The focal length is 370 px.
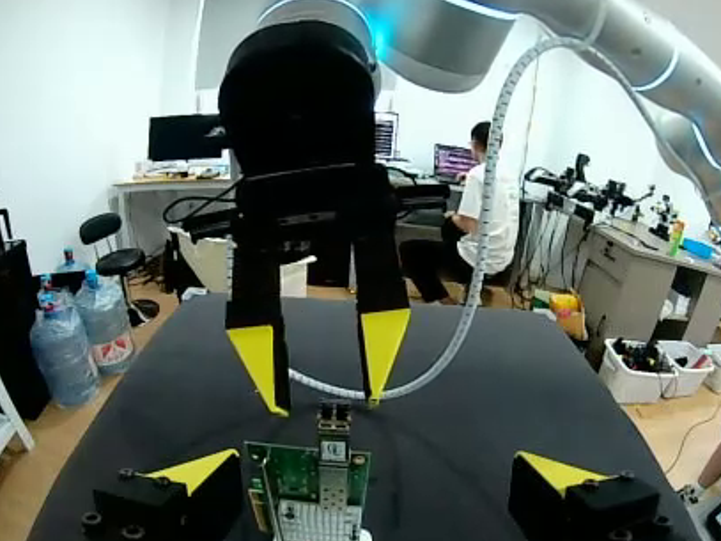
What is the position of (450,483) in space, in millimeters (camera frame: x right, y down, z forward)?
(86, 200, 305)

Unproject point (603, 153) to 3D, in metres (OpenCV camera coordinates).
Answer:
(2.044, -1.080, 2.605)

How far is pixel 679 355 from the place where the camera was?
5.148 feet

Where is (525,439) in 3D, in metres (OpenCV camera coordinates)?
(0.186, 0.185, 0.359)

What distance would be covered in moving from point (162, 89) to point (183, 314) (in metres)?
3.039

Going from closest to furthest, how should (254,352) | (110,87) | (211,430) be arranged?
(254,352)
(211,430)
(110,87)

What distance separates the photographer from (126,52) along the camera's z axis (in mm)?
2014

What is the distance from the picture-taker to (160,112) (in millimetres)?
2693

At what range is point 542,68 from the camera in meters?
2.482

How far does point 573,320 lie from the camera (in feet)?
4.974

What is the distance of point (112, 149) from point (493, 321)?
8.902 ft

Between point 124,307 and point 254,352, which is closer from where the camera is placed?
point 254,352

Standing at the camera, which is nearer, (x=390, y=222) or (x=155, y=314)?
(x=390, y=222)

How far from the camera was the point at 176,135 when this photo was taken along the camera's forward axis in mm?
2484

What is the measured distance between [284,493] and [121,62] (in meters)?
3.012

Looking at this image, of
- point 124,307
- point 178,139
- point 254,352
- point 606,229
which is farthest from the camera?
point 178,139

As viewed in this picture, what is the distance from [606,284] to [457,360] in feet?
5.380

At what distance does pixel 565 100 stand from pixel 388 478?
3.231 m

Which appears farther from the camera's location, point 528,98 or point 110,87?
point 528,98

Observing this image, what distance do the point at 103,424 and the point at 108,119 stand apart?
258.9cm

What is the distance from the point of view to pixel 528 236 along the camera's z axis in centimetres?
247.6

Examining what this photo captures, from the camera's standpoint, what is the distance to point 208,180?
223.8 cm

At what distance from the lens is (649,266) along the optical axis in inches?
58.09
